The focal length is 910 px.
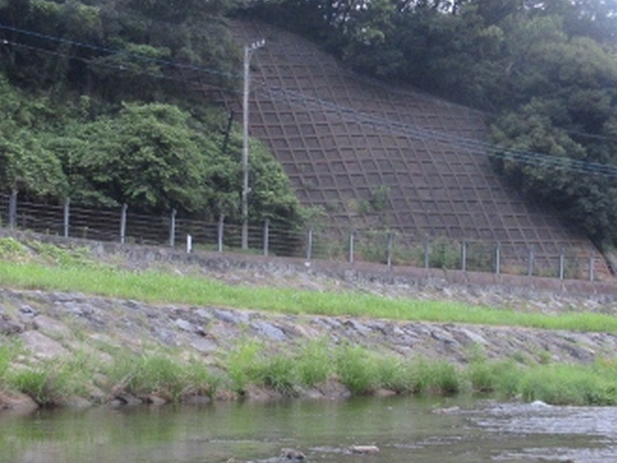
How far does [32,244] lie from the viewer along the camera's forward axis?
78.4ft

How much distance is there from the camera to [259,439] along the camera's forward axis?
10055 millimetres

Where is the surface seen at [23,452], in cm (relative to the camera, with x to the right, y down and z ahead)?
(-270, 210, 848)

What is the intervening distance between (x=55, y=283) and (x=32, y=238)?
8.20 meters

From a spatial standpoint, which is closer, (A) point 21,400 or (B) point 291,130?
(A) point 21,400

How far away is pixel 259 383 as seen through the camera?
15856 mm

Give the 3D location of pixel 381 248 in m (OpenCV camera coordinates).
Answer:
(3.06, 0.74, 38.23)

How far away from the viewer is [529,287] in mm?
35090

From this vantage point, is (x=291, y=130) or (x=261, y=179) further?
(x=291, y=130)

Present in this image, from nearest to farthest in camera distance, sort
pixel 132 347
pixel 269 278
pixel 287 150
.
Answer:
pixel 132 347
pixel 269 278
pixel 287 150

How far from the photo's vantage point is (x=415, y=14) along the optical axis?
49812 mm

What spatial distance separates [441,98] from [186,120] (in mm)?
20668

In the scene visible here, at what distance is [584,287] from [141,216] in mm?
20583

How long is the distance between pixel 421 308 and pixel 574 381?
7.74 m

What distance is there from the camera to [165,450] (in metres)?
8.92

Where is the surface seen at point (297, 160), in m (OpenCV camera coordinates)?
(-0.55, -3.40, 44.53)

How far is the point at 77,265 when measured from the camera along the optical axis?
23.4 m

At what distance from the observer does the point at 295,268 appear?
29096 millimetres

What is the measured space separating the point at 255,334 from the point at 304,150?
27552mm

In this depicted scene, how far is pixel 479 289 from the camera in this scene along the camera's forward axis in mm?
32541

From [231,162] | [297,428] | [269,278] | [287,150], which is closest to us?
[297,428]

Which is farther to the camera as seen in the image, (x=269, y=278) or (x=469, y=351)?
(x=269, y=278)

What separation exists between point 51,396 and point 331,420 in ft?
13.1
